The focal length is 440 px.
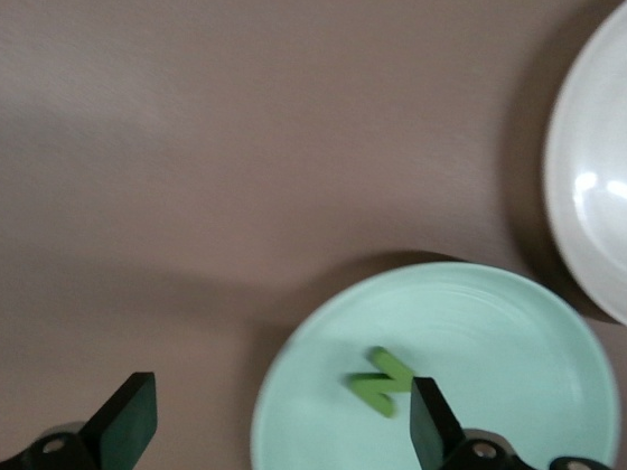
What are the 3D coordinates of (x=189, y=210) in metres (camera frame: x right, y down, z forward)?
(-0.066, -0.013, 0.231)

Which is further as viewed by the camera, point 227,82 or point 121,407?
point 227,82

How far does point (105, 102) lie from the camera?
22.1 centimetres

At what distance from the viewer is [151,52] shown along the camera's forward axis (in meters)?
0.22

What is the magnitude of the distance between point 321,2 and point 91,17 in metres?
0.12

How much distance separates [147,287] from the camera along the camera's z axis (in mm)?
236

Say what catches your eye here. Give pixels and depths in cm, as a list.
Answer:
- green letter [382,381]: 23.4 cm
- beige plate [609,184]: 23.7 cm
- green plate [508,373]: 25.2 cm

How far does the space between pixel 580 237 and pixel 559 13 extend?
12.0cm

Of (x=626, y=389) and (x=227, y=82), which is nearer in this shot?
(x=227, y=82)

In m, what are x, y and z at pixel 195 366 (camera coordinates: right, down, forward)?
(-0.067, 0.074, 0.244)

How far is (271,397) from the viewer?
0.23 metres

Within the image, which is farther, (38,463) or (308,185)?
(308,185)

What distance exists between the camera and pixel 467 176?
23.8 centimetres

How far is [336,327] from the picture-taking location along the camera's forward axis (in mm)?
238

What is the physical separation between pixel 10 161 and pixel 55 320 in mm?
87

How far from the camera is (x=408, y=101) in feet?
0.75

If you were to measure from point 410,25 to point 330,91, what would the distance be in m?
0.05

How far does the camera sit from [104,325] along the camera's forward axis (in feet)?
0.78
